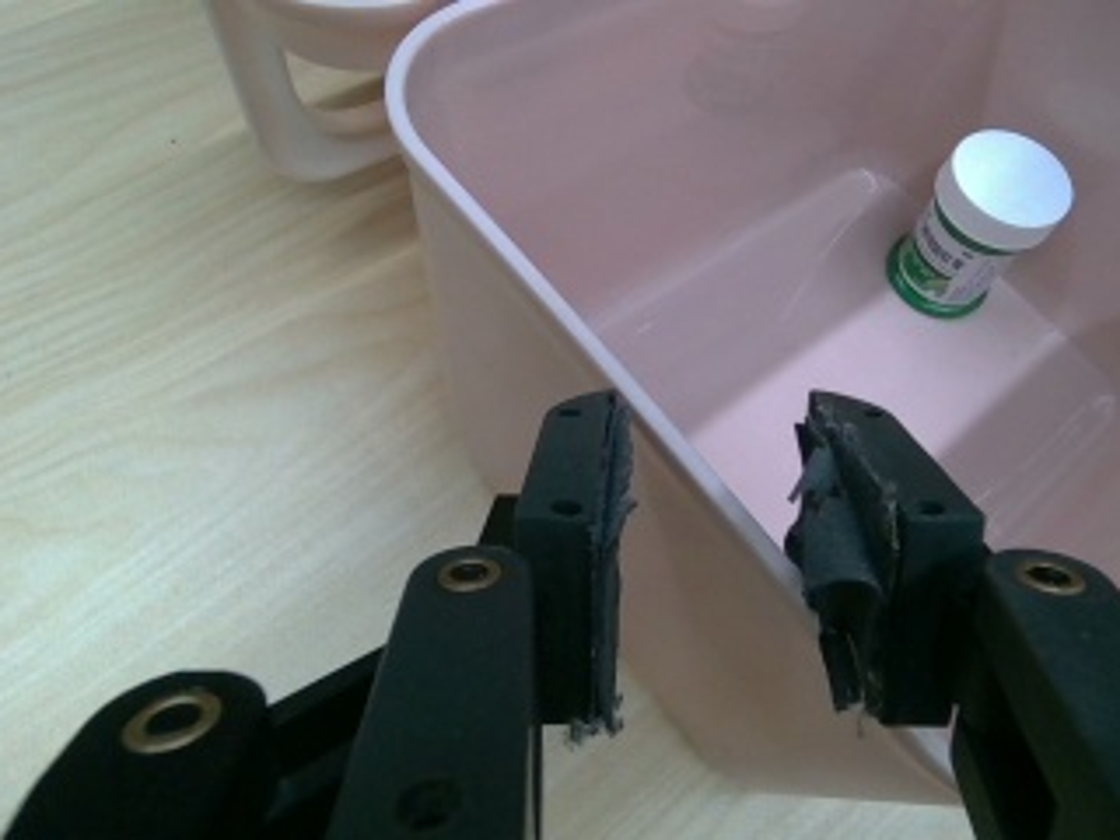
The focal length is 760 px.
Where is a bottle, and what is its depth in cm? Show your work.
Pixel: (1006, 194)
Edge pixels: (935, 186), (1011, 259)
Span in the image = √((1011 − 935)² + (259 − 186)²) = 105 px
Real span ≈ 3.4 cm
Depth = focal length × real span ÷ span in the image = 760 × 3.4 ÷ 105 = 24.6 cm
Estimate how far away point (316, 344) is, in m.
0.238
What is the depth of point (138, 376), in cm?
22.4
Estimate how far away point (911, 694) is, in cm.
7.7
